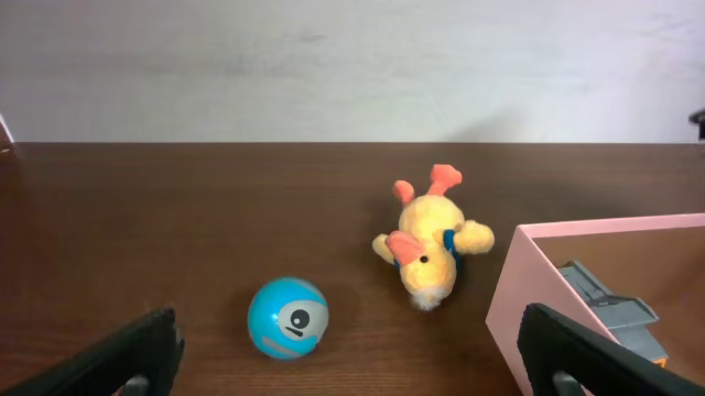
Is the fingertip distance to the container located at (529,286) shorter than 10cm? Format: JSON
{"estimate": false}

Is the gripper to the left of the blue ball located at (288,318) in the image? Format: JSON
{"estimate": false}

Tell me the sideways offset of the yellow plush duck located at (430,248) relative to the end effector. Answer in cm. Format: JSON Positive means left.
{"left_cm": -6.7}

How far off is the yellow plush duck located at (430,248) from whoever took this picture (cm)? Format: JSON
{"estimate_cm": 31.3}

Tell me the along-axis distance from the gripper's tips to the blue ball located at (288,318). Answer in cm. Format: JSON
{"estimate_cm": 10.9}

